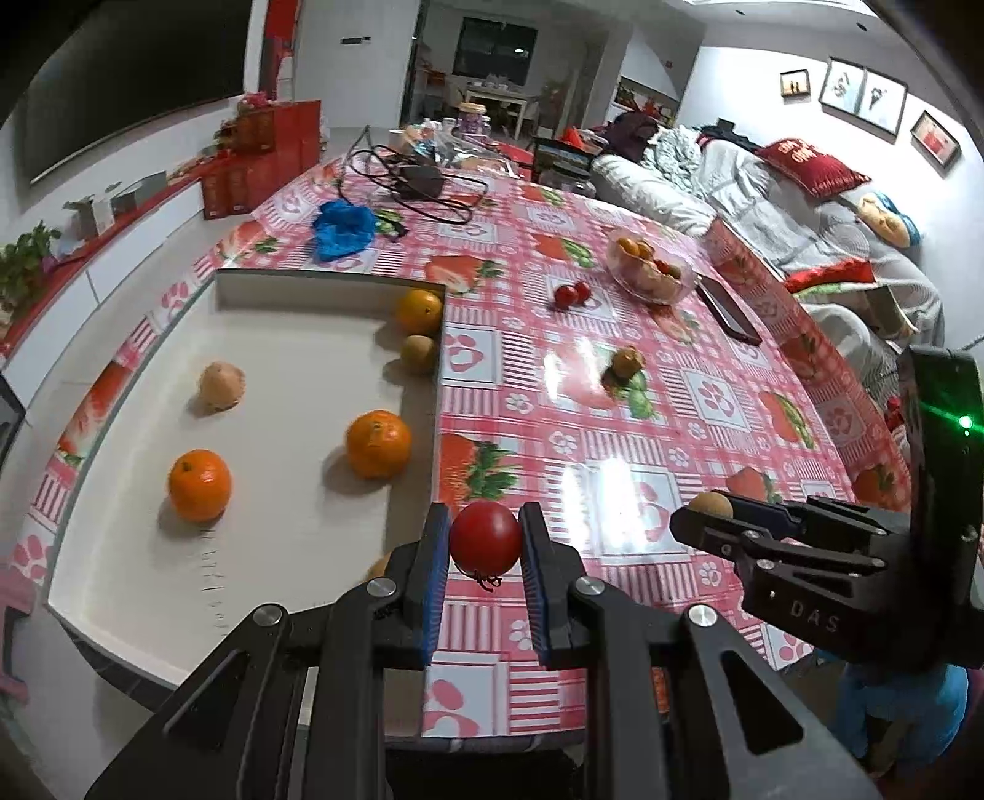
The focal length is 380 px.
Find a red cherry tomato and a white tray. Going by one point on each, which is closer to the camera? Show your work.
Red cherry tomato: at (486, 537), depth ≈ 10.2 cm
White tray: at (339, 334), depth ≈ 26.7 cm
Compare the depths: 10.2 < 26.7
Answer: red cherry tomato
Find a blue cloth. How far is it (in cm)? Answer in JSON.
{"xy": [343, 226], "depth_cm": 36.8}
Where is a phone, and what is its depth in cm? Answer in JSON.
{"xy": [732, 320], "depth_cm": 42.6}
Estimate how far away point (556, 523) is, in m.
0.206
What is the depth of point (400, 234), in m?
0.376
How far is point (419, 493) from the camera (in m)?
0.200
